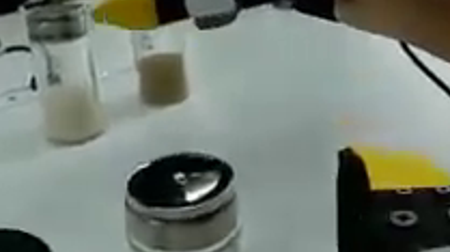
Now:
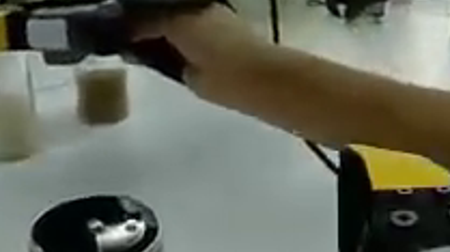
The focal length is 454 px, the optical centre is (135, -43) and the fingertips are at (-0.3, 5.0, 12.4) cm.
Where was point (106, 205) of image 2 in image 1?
[186, 161]
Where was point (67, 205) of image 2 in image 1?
[155, 163]
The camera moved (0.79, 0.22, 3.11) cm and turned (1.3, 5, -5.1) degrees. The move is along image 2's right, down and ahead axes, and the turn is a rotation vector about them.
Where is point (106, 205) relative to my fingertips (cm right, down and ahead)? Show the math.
Same point in image 1: (186, 161)
Lens distortion: too large to triangulate
Depth ≈ 13.9 cm
Right of the camera ≈ -1.0 cm
Down from the camera ≈ 8.5 cm
From the fingertips = (right, down, depth) - fingertips = (-1.0, 8.5, 13.9) - (-0.3, 5.0, 12.4) = (-0.7, 3.5, 1.5) cm
Between the fingers? no
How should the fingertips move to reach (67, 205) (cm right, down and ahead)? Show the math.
Same point in image 1: (155, 163)
Lens distortion: too large to triangulate
Depth ≈ 13.9 cm
Right of the camera ≈ -2.3 cm
Down from the camera ≈ 8.6 cm
From the fingertips = (right, down, depth) - fingertips = (-2.3, 8.6, 13.9) - (-0.3, 5.0, 12.4) = (-2.0, 3.6, 1.5) cm
Between the fingers? no
